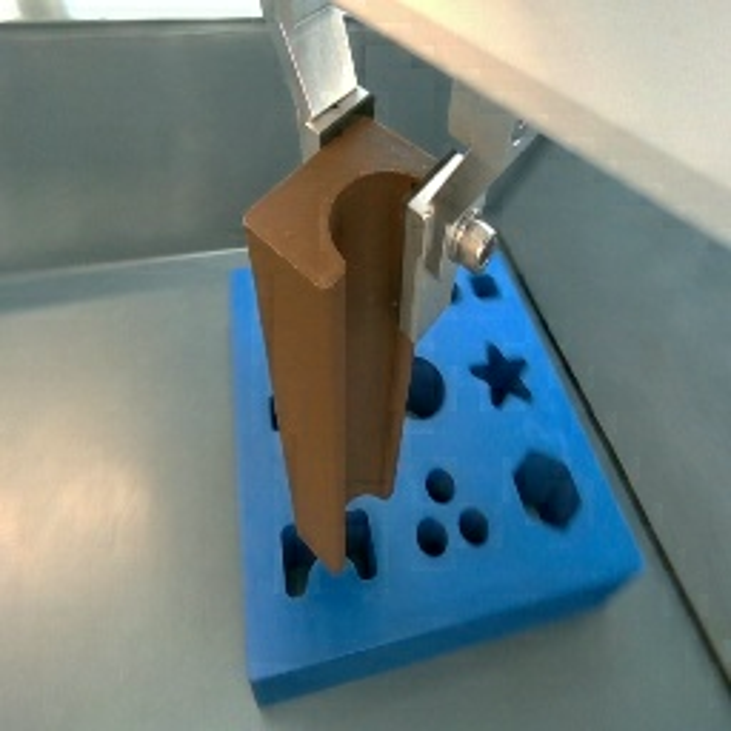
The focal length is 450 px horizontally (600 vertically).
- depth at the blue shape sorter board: 26.7 centimetres
